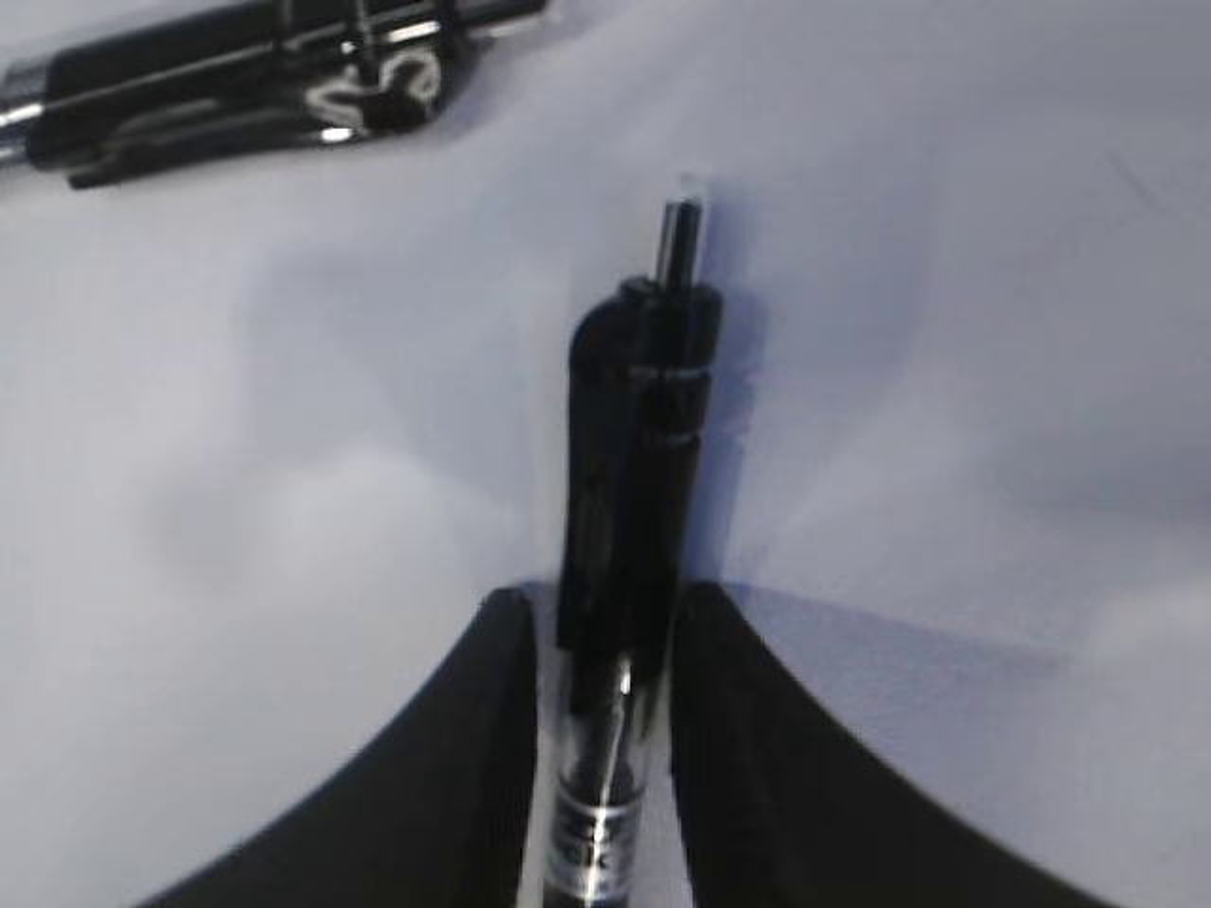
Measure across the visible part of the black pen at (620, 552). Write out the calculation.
Physical span ≈ 1.4 cm
Opposite edges: (565, 544), (682, 562)
Span in the image = √((682 − 565)² + (562 − 544)²) = 118 px
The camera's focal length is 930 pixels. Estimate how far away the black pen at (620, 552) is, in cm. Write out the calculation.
Distance = focal length × physical span / span in the image = 930 × 1.4 / 118 = 11.0 cm
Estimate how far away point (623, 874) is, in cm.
12.4
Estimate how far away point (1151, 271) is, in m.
0.098
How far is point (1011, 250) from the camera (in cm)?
9.9
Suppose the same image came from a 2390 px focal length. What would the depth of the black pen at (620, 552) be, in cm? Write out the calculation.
Distance = focal length × physical span / span in the image = 2390 × 1.4 / 118 = 28.4 cm
